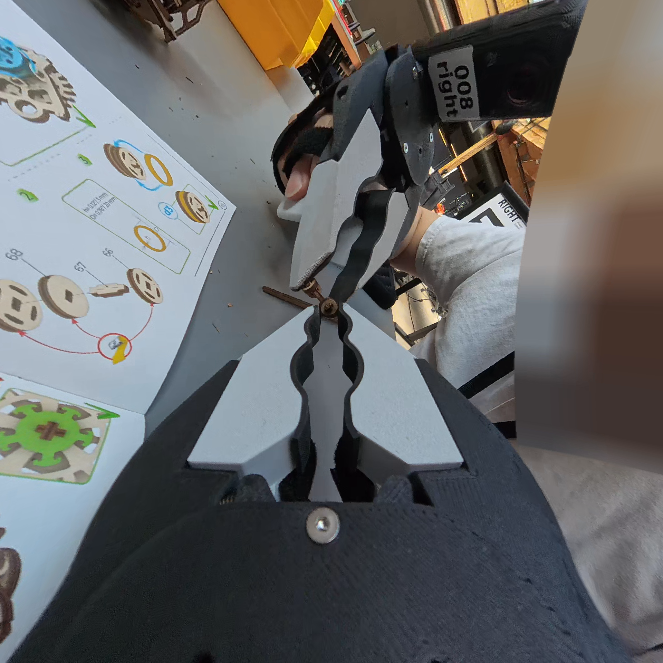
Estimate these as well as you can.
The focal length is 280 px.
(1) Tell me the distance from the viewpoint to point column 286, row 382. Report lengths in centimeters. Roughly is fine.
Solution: The depth is 9 centimeters.
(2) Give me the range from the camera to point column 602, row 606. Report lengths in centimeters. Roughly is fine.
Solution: Depth: 19 centimeters.
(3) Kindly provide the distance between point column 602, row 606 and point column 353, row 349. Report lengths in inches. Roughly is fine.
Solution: Looks like 11 inches.
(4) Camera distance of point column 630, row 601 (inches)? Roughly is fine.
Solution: Point column 630, row 601 sits about 7 inches away.
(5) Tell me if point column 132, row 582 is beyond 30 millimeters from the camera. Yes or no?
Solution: Yes
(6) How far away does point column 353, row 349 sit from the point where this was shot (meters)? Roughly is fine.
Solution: 0.10 meters or so.
